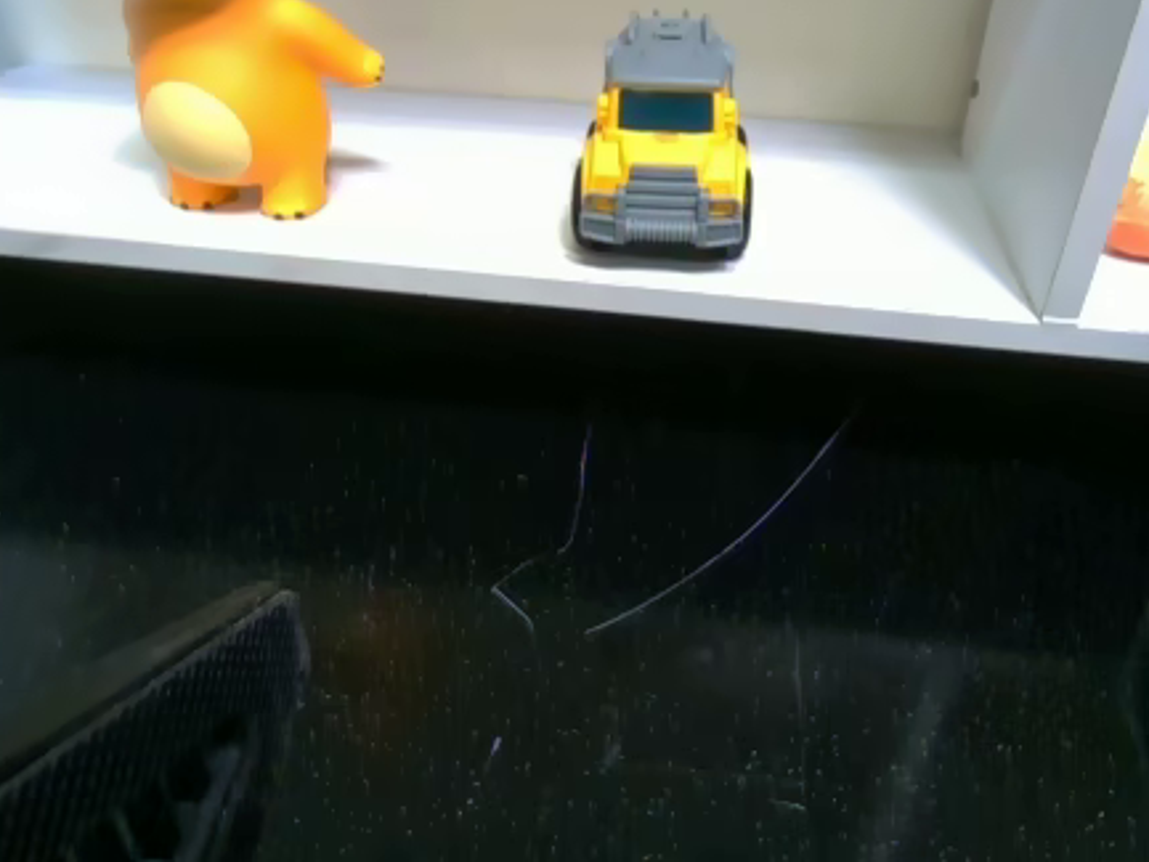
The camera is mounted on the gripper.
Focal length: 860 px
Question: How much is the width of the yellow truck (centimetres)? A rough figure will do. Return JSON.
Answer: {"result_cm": 5}

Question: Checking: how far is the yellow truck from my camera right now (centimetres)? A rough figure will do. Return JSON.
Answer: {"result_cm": 29}

